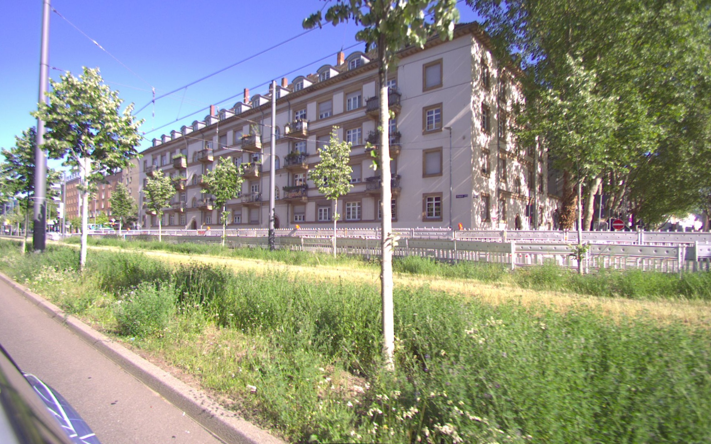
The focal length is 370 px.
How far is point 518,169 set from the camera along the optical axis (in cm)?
3219

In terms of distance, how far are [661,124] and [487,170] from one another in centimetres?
1007

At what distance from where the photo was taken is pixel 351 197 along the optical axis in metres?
31.9

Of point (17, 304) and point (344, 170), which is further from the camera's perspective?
point (344, 170)

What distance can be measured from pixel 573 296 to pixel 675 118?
18.8 m

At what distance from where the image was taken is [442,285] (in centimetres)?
1039

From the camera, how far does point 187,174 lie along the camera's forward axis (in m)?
53.7

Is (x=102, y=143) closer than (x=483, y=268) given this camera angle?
Yes

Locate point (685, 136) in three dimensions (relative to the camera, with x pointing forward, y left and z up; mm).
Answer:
(27027, -24538, 5968)

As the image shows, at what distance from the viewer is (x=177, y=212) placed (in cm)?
5373

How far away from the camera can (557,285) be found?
975cm

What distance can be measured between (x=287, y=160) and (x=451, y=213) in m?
18.3

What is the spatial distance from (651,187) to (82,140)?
66.7m

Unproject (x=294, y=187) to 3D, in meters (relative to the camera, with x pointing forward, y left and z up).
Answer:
(37.64, 5.66, 3.35)

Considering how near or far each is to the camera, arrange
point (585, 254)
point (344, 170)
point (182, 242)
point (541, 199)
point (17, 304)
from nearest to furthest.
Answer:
1. point (17, 304)
2. point (585, 254)
3. point (344, 170)
4. point (182, 242)
5. point (541, 199)

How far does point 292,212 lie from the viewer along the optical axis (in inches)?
1475

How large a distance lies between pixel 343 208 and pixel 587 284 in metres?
24.5

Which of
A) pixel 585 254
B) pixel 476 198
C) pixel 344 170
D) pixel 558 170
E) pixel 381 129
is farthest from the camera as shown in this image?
pixel 558 170

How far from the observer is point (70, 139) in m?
9.87

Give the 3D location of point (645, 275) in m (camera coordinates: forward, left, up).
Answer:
(8.62, -6.90, -1.25)

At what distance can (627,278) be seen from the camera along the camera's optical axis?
8.91m

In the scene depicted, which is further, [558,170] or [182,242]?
[558,170]

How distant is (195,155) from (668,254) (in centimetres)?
5289
